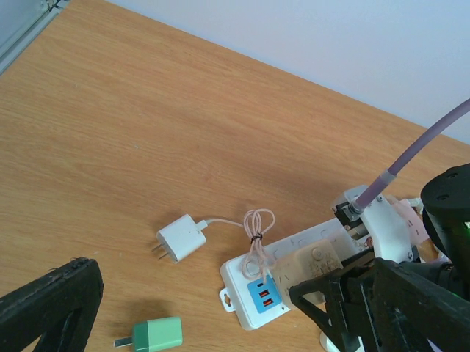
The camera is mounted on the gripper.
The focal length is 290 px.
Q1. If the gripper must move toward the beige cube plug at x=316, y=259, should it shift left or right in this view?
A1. Right.

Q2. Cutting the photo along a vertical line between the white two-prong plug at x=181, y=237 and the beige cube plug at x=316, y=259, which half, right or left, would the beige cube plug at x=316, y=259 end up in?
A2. Right.

